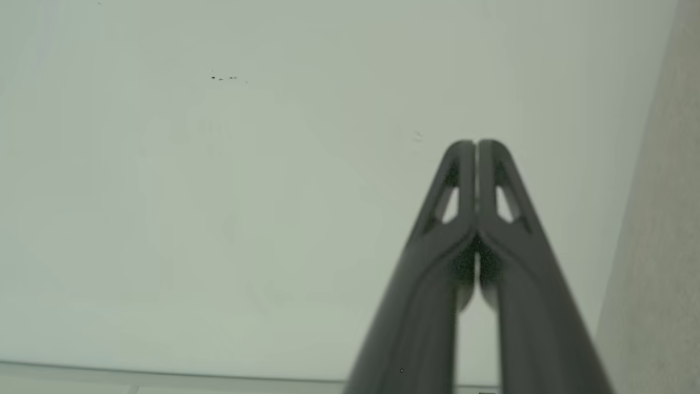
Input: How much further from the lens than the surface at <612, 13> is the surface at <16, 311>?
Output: 573 mm
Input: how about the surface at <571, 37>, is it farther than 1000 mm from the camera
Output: no
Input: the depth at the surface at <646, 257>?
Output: 397 mm
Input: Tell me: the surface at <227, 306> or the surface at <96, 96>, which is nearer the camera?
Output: the surface at <96, 96>
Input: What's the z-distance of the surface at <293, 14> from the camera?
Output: 602 mm
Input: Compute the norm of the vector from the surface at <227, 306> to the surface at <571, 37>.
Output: 703 mm
